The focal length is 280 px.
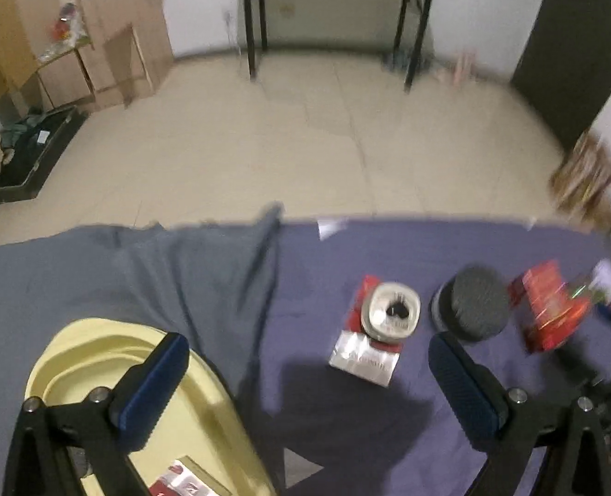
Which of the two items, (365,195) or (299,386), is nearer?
(299,386)

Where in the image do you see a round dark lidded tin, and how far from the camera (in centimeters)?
[476, 303], 20.9 centimeters

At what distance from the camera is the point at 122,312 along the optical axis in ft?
0.76

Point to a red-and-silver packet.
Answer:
(367, 356)

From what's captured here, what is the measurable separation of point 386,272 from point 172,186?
886 mm

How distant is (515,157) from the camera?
3.735 feet

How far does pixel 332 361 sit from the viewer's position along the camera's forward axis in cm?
22.5

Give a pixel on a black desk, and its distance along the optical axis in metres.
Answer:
(420, 33), 0.971 metres

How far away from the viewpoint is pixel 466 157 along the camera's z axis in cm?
107.9

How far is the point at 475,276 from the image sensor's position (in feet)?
0.72

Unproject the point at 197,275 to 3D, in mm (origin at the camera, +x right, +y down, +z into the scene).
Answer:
(-104, 26, 260)

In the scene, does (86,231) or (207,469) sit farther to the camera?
(86,231)

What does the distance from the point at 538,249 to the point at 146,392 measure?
448 millimetres

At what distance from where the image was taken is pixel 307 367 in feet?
0.78

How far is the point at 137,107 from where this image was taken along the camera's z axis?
120.4 cm

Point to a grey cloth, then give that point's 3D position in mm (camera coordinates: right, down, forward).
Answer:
[125,273], at (-187, 24, 253)

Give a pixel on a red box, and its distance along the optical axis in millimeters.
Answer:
[546, 307], 219 millimeters

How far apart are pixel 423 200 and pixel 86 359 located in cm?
100.3

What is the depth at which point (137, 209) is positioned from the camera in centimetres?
86.8

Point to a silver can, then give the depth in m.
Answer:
(391,312), 0.214 m

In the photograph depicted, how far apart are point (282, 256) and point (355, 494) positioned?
0.25m

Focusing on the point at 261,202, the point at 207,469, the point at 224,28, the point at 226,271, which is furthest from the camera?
the point at 224,28

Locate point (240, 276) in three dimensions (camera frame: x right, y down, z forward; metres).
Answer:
(-0.059, 0.025, 0.254)
